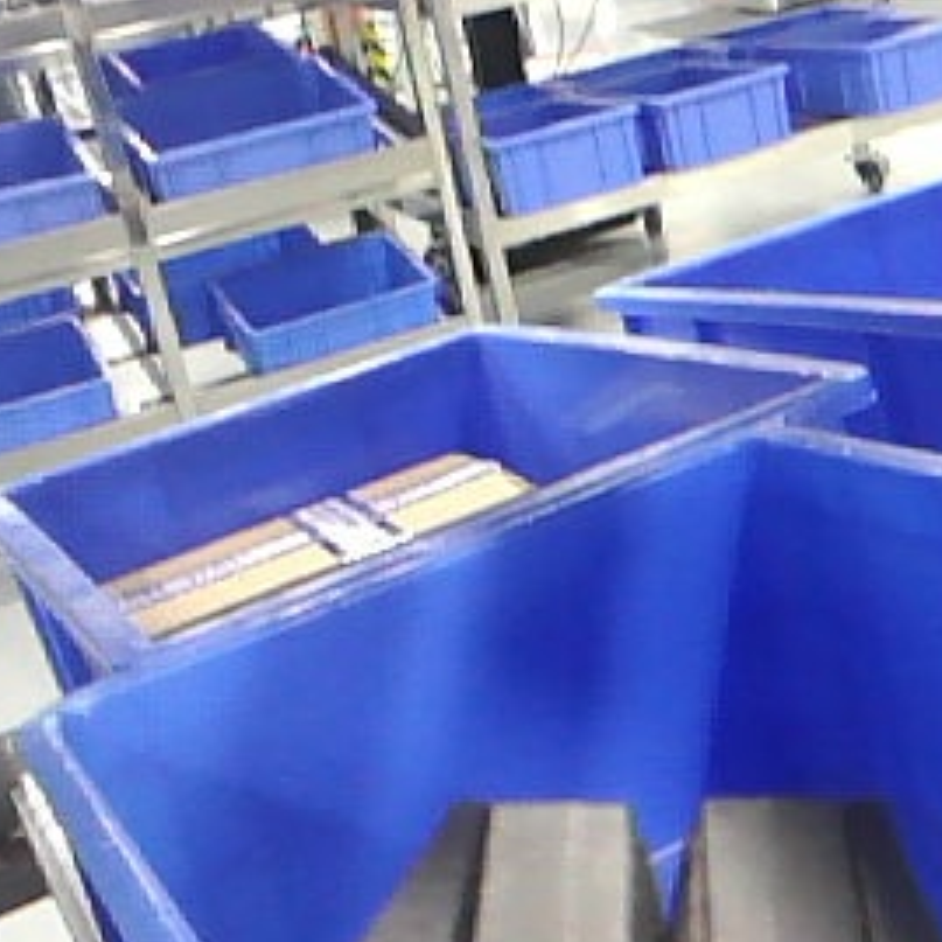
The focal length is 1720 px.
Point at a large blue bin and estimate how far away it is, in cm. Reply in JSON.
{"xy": [576, 411], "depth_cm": 100.8}
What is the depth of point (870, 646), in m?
0.66
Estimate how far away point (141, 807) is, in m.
0.59
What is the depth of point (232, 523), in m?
1.08
